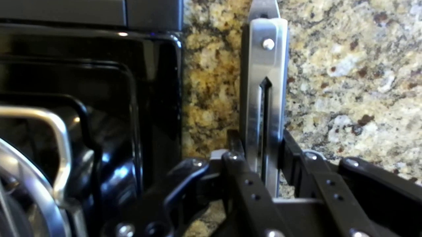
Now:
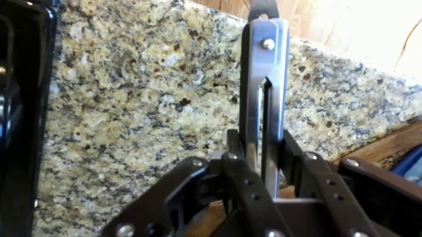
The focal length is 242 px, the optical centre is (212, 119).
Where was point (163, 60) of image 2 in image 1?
[333, 68]
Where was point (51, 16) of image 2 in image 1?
[179, 45]
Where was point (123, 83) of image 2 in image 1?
hidden
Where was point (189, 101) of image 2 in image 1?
[372, 117]
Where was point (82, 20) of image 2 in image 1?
[215, 40]
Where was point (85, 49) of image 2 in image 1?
[223, 80]
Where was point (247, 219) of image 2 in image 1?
on the gripper
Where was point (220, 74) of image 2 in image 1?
[420, 69]
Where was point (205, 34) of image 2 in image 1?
[399, 14]
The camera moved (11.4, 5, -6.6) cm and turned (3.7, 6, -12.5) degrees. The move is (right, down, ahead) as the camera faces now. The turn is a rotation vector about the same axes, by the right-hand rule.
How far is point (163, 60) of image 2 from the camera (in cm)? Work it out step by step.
In image 1: (333, 68)
Lens distortion: small
With the camera's turn undone = (333, 68) rotated by (-3.7, -6, 12.5) degrees = (308, 109)
Parallax in x = 308 - 163 = 145 px
Pixels from centre = 308 - 212 = 96 px
Depth = (focal length · move right - pixels from centre · move ahead) / parallax = (242 · 11.4 - 96 · (-6.6)) / 145 = (2758.8 - (-633.6)) / 145 = 3392.4 / 145 = 23.4 cm
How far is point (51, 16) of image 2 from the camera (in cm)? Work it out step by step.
In image 1: (179, 45)
Lens distortion: small
With the camera's turn undone = (179, 45) rotated by (-3.7, -6, 12.5) degrees = (169, 53)
Parallax in x = 169 - 51 = 118 px
Pixels from centre = 169 - 212 = -43 px
Depth = (focal length · move right - pixels from centre · move ahead) / parallax = (242 · 11.4 - (-43) · (-6.6)) / 118 = (2758.8 - 283.8) / 118 = 2475 / 118 = 21.0 cm
